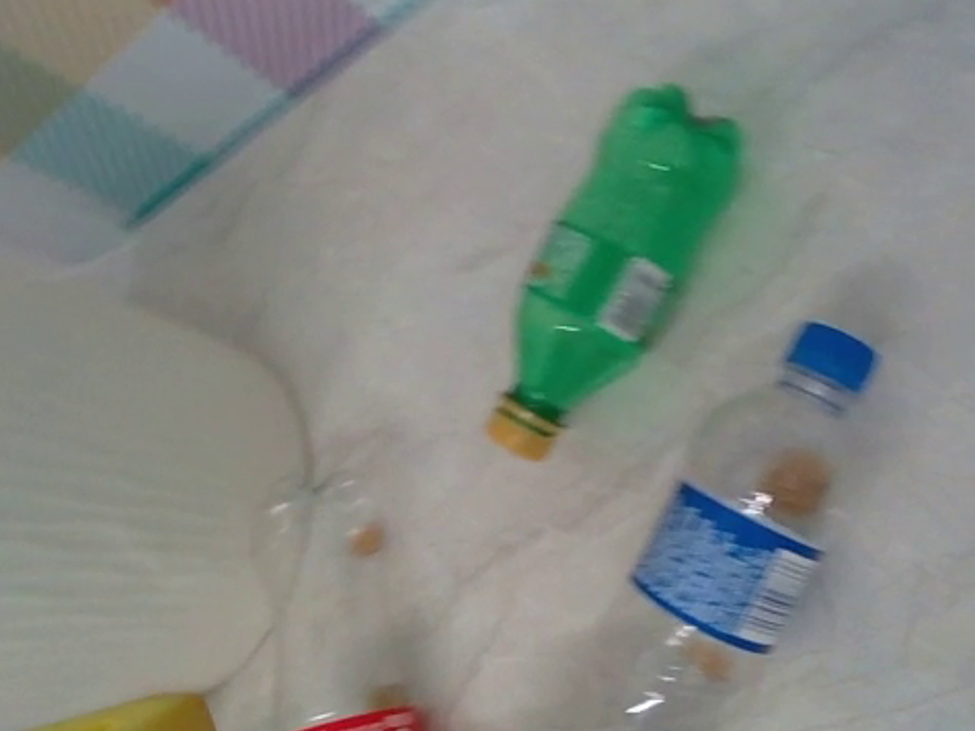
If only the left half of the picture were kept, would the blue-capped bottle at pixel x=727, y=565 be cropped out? yes
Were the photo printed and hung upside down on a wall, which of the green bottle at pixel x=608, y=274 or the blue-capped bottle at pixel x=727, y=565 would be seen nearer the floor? the green bottle
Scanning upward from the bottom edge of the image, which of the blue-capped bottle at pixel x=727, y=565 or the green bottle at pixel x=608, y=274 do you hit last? the green bottle
